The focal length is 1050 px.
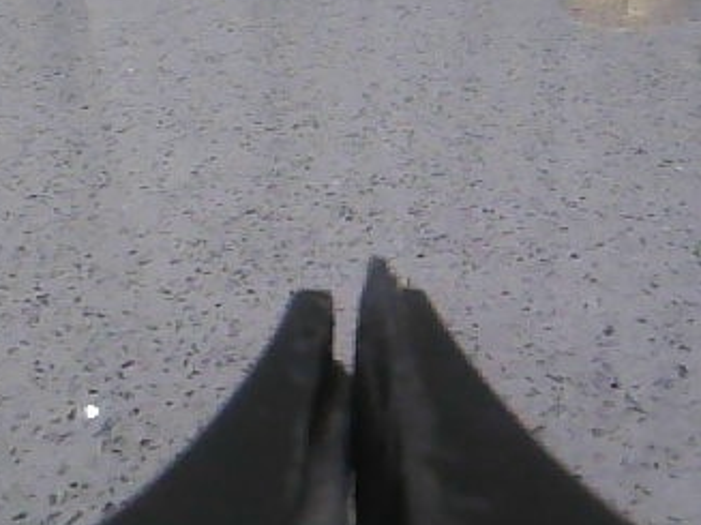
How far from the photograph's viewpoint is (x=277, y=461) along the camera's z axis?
83 mm

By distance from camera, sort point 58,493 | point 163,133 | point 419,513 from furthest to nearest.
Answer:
point 163,133 > point 58,493 > point 419,513

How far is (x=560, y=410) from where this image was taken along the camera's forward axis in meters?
0.232

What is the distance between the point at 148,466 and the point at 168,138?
6.17 inches

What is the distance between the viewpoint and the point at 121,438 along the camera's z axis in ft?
0.752

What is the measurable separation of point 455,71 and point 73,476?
0.232 meters

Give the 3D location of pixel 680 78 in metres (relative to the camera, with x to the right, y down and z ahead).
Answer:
(0.123, -0.069, 0.387)

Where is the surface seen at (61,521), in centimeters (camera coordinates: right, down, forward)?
(-5.5, 4.9, 21.0)

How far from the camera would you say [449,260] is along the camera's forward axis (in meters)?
0.283

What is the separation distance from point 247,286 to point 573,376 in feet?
0.283

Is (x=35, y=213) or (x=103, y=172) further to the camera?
(x=103, y=172)

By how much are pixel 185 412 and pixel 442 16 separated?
271mm

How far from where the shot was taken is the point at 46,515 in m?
0.212

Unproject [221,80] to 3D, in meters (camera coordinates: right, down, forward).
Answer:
(-0.049, -0.069, 0.394)

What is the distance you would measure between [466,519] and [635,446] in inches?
6.22

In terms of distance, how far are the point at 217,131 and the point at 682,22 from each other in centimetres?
21.3

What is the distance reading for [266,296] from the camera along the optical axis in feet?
0.889

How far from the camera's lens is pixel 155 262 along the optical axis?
0.287 m

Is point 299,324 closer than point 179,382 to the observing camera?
Yes

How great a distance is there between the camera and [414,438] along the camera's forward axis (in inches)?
3.43

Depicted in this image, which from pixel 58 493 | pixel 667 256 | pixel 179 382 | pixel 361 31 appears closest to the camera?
pixel 58 493

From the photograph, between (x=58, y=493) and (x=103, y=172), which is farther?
(x=103, y=172)

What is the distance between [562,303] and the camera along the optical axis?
0.266m
